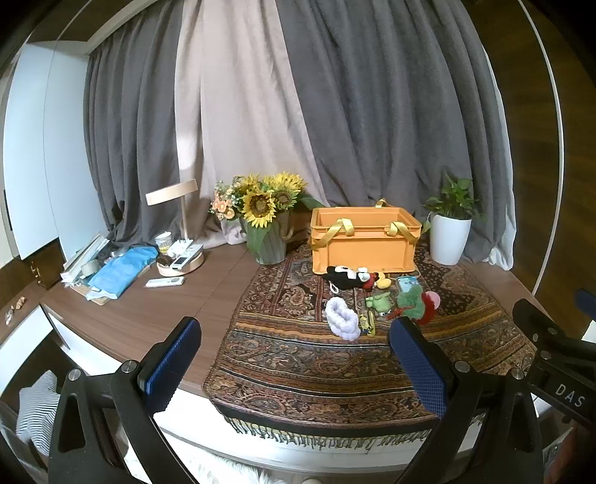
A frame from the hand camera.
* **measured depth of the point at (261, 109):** 63.4cm.
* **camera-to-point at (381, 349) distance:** 36.9cm.
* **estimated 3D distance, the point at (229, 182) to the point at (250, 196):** 23.1cm.
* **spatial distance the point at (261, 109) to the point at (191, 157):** 31.4cm.
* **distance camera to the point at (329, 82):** 53.7cm.
